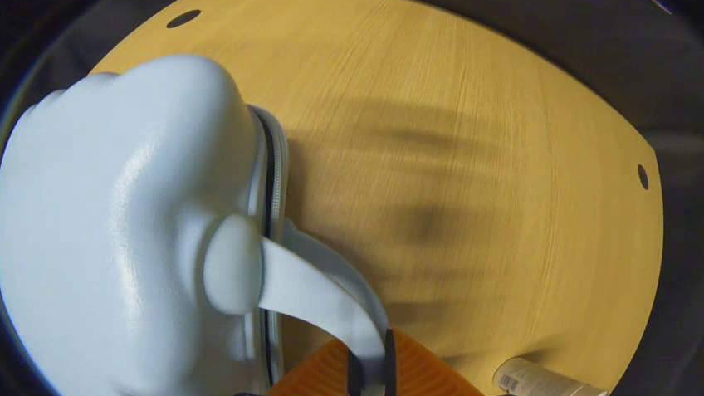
<question>camera to the point at (572, 181) distance pls
In cm, please.</question>
<answer>22.7</answer>
<question>Compute the depth of the point at (432, 245) in camera coordinates. In cm, please.</question>
<answer>19.8</answer>
<question>Not the pixel distance, the real one: how far is the point at (432, 245) from the point at (344, 94), in cm?</question>
<answer>16.3</answer>
<question>Where along the depth axis is the point at (344, 94), counting from the camera, in cm?</question>
<answer>21.8</answer>
<question>Which one is closer to the lens, the point at (336, 305) or the point at (525, 364), in this image?</question>
<answer>point at (336, 305)</answer>
